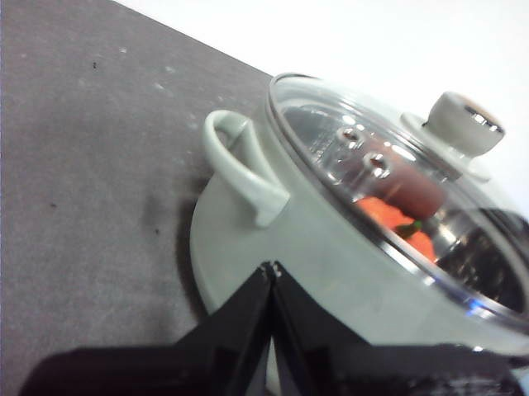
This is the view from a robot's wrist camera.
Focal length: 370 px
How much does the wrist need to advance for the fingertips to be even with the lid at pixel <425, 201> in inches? 7.9 inches
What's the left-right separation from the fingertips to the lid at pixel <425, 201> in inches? Right: 5.2 inches
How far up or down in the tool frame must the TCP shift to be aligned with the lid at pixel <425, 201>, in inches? Down: 1.8 inches
